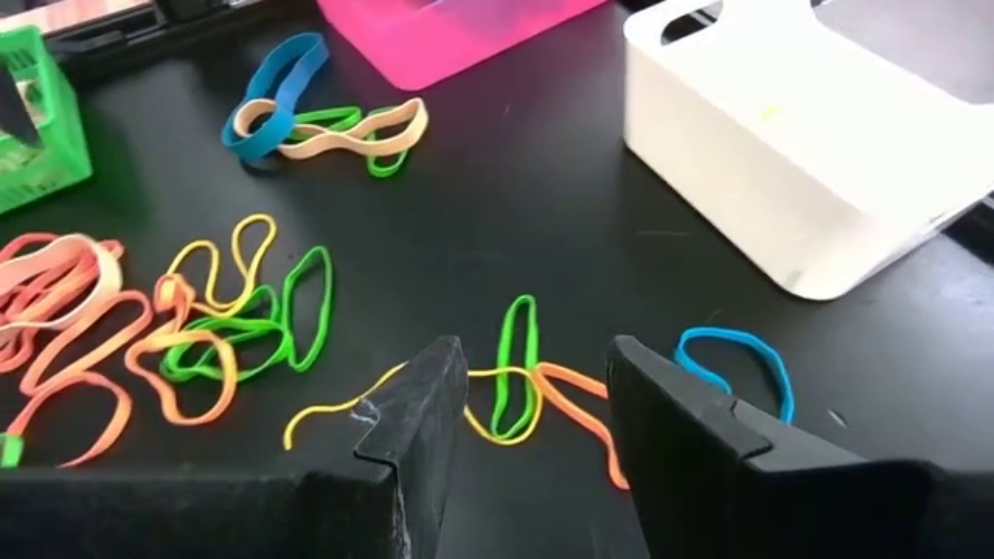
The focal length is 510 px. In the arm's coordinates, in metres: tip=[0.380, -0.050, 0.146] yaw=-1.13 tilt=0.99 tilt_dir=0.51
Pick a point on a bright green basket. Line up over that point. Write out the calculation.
Bright green basket: at (47, 170)
Where the gripper would land: (553, 509)
Gap right in the image ≈ -0.344 m
Gap up in the image ≈ 0.218 m
Image right, in the arm's axes = (cos(yaw), sin(yaw)) = (cos(-1.13), sin(-1.13)) = (0.427, -0.904)
Image up, in the arm's axes = (-sin(yaw), cos(yaw)) = (0.904, 0.427)
Move = gap right × image right + gap up × image up = -0.344 × (0.427, -0.904) + 0.218 × (0.904, 0.427) = (0.050, 0.404) m
Target = tip + move = (0.380, -0.050) + (0.050, 0.404) = (0.430, 0.354) m
Distance to move = √(0.050² + 0.404²) = 0.407 m
Lined up to begin with (within 0.02 m)? 0.407 ≥ 0.02, so no
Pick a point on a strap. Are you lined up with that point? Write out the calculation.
Strap: at (298, 55)
Where the gripper would land: (553, 509)
Gap right in the image ≈ -0.200 m
Gap up in the image ≈ 0.366 m
Image right, in the arm's axes = (cos(yaw), sin(yaw)) = (cos(-1.13), sin(-1.13)) = (0.427, -0.904)
Image up, in the arm's axes = (-sin(yaw), cos(yaw)) = (0.904, 0.427)
Move = gap right × image right + gap up × image up = -0.200 × (0.427, -0.904) + 0.366 × (0.904, 0.427) = (0.245, 0.337) m
Target = tip + move = (0.380, -0.050) + (0.245, 0.337) = (0.625, 0.287) m
Distance to move = √(0.245² + 0.337²) = 0.417 m
Lined up (within 0.02 m)? 0.417 ≥ 0.02, so no
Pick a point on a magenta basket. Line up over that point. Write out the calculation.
Magenta basket: at (423, 39)
Where the gripper would land: (553, 509)
Gap right in the image ≈ -0.076 m
Gap up in the image ≈ 0.312 m
Image right, in the arm's axes = (cos(yaw), sin(yaw)) = (cos(-1.13), sin(-1.13)) = (0.427, -0.904)
Image up, in the arm's axes = (-sin(yaw), cos(yaw)) = (0.904, 0.427)
Move = gap right × image right + gap up × image up = -0.076 × (0.427, -0.904) + 0.312 × (0.904, 0.427) = (0.250, 0.202) m
Target = tip + move = (0.380, -0.050) + (0.250, 0.202) = (0.630, 0.152) m
Distance to move = √(0.250² + 0.202²) = 0.321 m
Lined up to begin with (within 0.02 m)? 0.321 ≥ 0.02, so no
